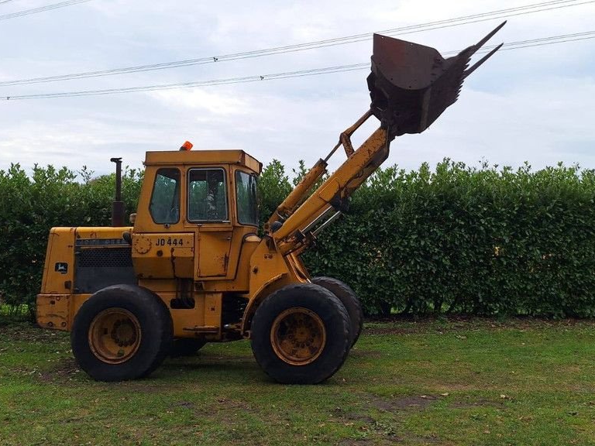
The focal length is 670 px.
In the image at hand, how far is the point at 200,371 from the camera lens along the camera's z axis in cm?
800

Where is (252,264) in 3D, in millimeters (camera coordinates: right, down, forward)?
(-498, 465, 7503)

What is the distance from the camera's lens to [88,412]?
607 cm

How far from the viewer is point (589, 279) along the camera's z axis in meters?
11.5

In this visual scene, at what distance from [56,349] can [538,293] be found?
792cm

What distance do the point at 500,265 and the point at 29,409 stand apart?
811 cm

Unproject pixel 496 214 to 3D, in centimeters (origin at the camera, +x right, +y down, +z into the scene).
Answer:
(349, -14, 1154)

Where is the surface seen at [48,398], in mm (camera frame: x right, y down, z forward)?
(-2413, 1703, 6594)

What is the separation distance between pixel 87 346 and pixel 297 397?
8.40ft

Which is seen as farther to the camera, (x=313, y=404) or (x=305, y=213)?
(x=305, y=213)

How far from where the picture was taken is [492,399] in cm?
625

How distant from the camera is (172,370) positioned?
8062mm

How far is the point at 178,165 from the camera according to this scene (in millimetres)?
7616

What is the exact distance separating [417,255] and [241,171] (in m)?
4.76

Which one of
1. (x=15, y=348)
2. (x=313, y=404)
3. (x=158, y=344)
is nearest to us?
(x=313, y=404)

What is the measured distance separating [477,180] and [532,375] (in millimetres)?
5034

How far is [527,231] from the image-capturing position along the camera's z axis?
452 inches

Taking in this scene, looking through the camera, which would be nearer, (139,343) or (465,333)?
(139,343)

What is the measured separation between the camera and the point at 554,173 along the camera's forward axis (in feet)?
39.1

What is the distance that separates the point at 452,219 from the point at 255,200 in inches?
178

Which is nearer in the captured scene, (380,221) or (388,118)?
(388,118)

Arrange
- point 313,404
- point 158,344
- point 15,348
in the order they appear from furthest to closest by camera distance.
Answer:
point 15,348, point 158,344, point 313,404

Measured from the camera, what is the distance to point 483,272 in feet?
37.8
